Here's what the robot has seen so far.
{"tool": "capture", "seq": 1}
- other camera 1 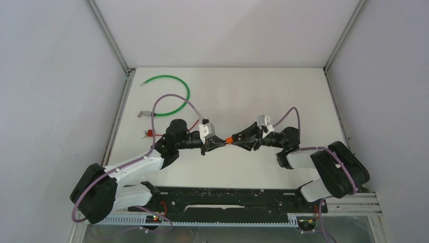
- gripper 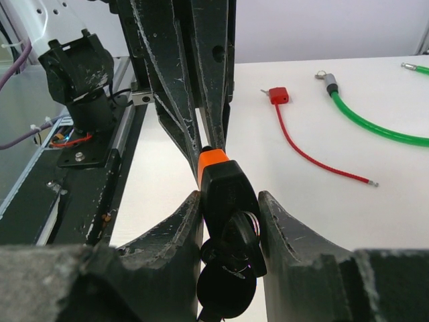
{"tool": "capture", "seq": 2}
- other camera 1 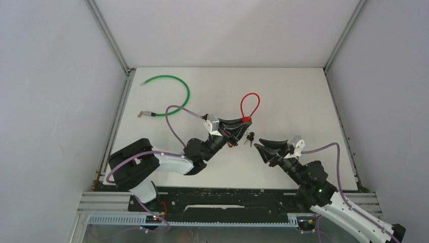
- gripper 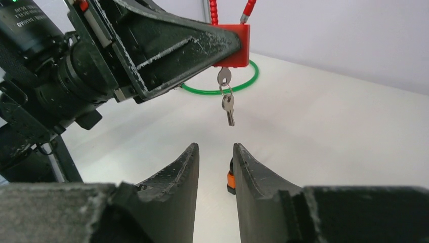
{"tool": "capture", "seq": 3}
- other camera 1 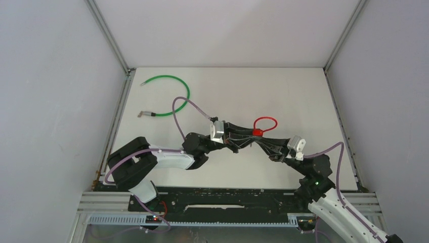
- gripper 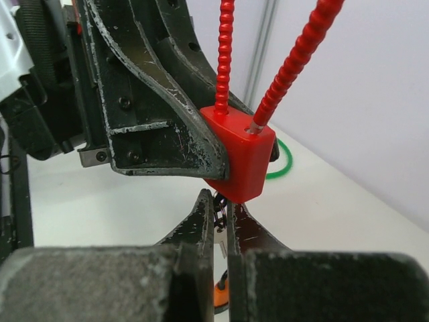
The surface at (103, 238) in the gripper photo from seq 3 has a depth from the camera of 452 millimetres.
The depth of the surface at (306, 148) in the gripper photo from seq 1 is 441 millimetres.
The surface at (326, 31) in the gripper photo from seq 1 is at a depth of 699 millimetres.
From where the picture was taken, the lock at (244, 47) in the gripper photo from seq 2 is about 157 millimetres away.
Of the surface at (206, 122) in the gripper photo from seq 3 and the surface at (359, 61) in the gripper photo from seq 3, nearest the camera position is the surface at (206, 122) in the gripper photo from seq 3.
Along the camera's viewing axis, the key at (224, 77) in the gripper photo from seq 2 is 174 millimetres out.
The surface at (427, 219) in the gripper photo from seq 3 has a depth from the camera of 609 millimetres.
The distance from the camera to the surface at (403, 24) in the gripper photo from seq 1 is 688 millimetres.
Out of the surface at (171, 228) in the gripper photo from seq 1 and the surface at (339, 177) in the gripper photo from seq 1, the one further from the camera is the surface at (339, 177) in the gripper photo from seq 1.
